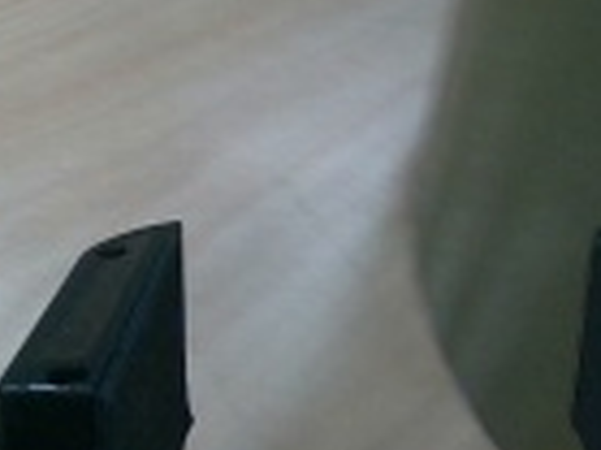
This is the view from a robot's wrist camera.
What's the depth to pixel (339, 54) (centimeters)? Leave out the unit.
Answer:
22.1
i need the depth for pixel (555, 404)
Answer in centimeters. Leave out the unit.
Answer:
15.8
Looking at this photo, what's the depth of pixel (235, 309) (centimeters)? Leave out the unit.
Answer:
18.4
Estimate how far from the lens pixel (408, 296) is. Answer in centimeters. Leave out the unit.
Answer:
19.1
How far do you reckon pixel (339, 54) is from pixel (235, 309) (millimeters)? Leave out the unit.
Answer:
71
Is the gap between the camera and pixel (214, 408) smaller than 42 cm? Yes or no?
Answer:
Yes.
